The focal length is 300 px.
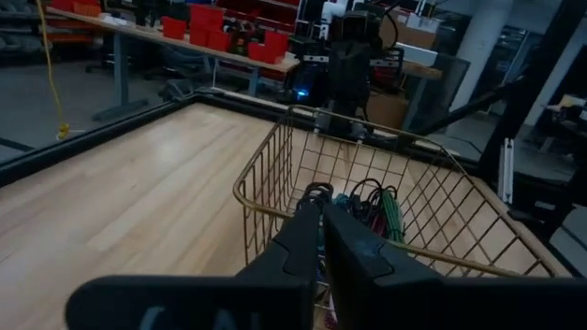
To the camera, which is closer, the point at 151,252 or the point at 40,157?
the point at 151,252

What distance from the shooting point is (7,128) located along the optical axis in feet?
7.348

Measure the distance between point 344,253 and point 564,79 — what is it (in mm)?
6071

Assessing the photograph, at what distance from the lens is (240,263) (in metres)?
0.313

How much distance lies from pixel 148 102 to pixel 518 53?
5.183 meters

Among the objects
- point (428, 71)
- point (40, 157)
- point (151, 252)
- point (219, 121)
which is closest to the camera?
point (151, 252)

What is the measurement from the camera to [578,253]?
7.777ft

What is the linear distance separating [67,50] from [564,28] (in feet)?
17.594

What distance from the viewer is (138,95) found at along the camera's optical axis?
3.513 metres

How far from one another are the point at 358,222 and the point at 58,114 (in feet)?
10.808

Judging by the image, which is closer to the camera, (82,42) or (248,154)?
(248,154)

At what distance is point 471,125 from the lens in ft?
12.428

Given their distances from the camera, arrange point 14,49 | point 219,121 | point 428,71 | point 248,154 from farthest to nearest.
point 14,49
point 428,71
point 219,121
point 248,154

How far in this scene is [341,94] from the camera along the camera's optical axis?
0.712m

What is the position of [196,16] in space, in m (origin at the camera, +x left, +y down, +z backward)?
(0.735, -1.125, -2.296)

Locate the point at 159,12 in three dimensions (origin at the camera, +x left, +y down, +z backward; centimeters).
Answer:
(121.0, -138.0, -274.7)

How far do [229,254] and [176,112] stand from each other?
459 millimetres

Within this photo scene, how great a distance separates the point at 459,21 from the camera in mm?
4388

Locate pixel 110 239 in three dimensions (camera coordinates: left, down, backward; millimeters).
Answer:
(184, 75, -303)

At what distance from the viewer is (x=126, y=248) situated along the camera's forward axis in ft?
0.978

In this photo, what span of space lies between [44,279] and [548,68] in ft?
2.881

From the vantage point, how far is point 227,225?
363mm

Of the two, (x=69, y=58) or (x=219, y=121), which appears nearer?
(x=219, y=121)
